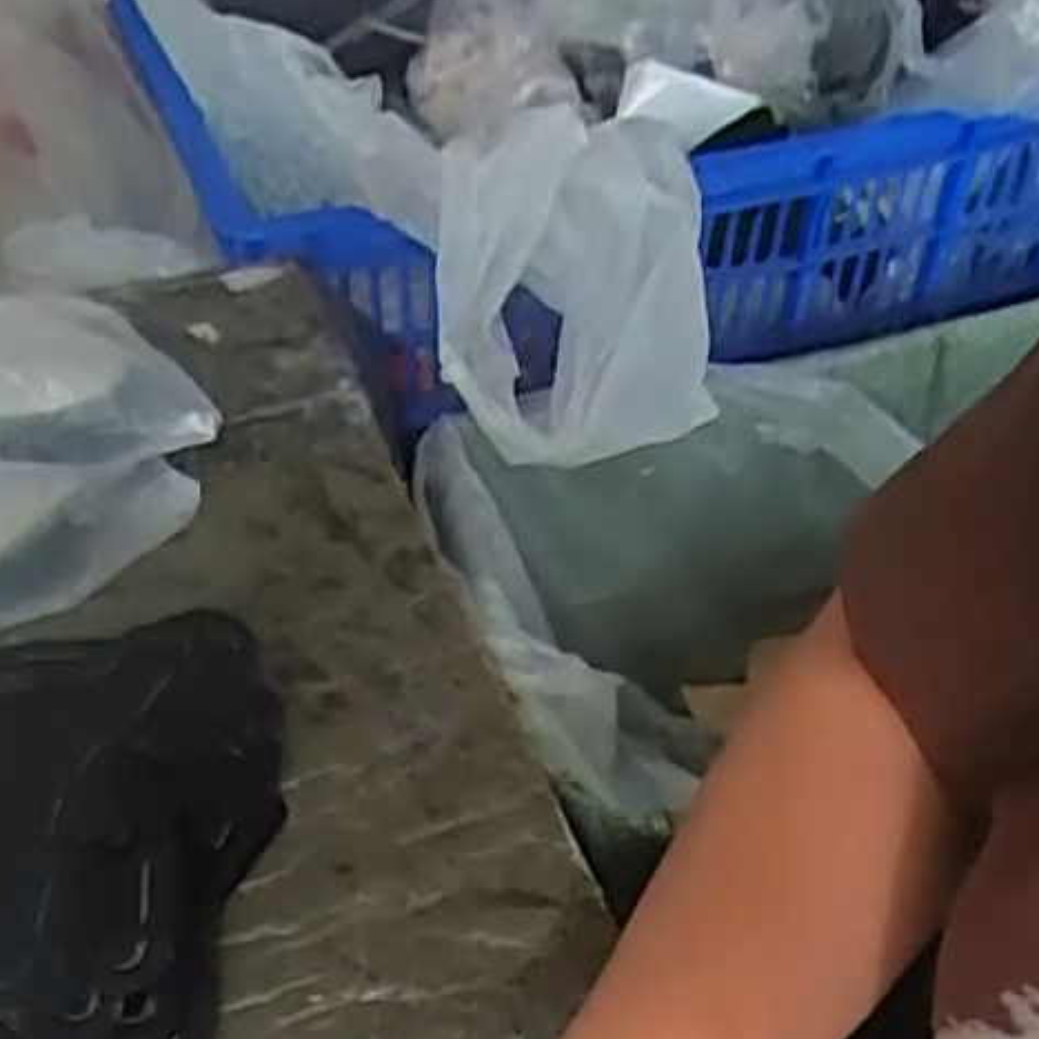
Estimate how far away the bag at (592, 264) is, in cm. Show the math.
Endpoints: (567, 106), (567, 467)
Physical size: about 20.0 cm
Size in pixels = 467 - 106 = 361 px
Focal length: about 1270 px
Depth = focal length * physical size / size in pixels = 1270 * 20.0 / 361 = 70.4 cm
